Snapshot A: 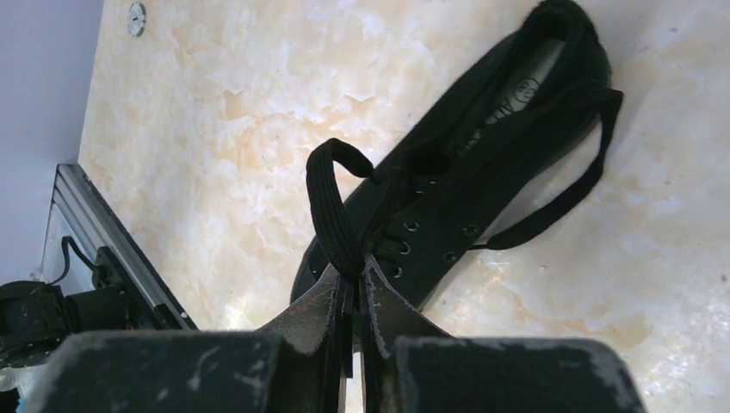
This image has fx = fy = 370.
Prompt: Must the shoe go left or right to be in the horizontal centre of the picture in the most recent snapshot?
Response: Left

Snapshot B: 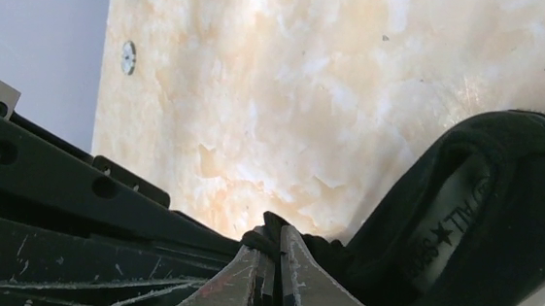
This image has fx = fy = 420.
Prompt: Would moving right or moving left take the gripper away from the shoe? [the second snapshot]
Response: Left

